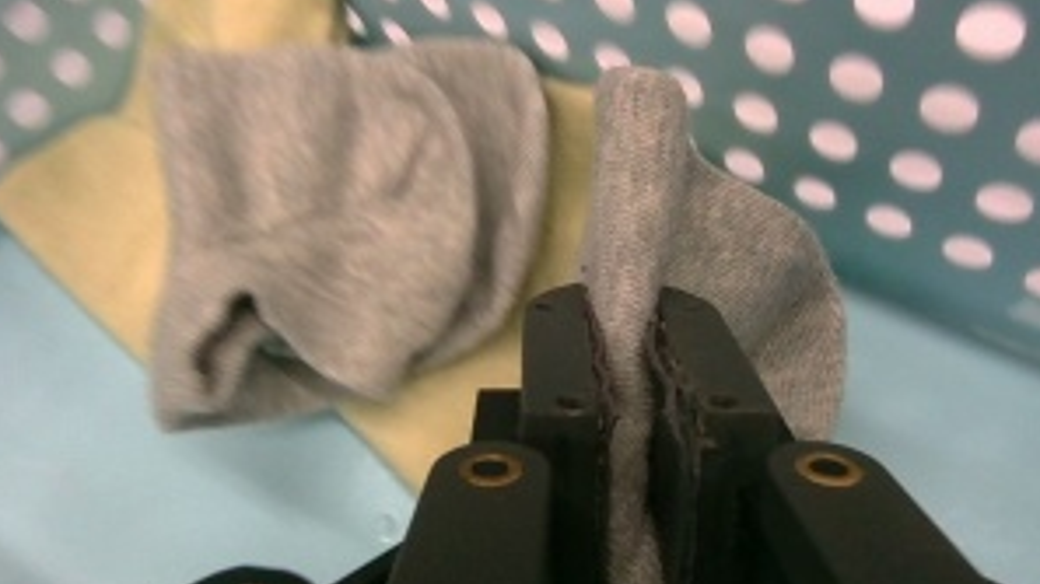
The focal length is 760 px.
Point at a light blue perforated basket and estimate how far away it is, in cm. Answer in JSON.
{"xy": [985, 75], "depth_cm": 11.1}
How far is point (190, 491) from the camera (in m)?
0.160
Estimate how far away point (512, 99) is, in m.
0.154
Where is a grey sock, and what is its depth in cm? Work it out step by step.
Location: (355, 159)
Edges: (173, 234), (537, 234)
Size in pixels = 537 − 173 = 364 px
True size ≈ 7.0 cm
Depth = focal length × true size ÷ size in pixels = 760 × 7.0 ÷ 364 = 14.6 cm
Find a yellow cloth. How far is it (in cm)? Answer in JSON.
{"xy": [78, 201], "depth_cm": 18.8}
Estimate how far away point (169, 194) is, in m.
0.149
